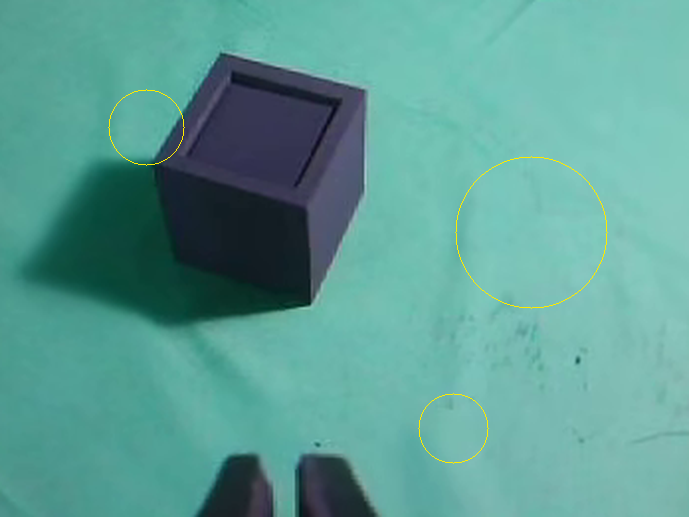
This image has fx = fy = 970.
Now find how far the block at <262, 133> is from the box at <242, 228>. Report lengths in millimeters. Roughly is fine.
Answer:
47 millimeters
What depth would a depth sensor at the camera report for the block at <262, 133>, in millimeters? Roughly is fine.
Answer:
471 millimeters
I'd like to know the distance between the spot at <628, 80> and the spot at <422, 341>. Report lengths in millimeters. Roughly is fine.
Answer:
228 millimeters
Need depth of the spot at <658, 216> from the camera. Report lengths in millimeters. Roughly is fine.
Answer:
541 millimeters
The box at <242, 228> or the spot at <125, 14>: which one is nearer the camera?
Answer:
the box at <242, 228>
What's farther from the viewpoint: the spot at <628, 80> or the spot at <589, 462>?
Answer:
the spot at <628, 80>
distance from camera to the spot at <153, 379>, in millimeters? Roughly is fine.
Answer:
479 millimeters
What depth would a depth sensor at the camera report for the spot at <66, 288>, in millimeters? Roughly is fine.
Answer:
511 millimeters
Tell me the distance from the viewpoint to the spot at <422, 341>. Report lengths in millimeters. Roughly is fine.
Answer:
493 millimeters
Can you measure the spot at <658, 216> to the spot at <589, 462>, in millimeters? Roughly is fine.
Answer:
154 millimeters
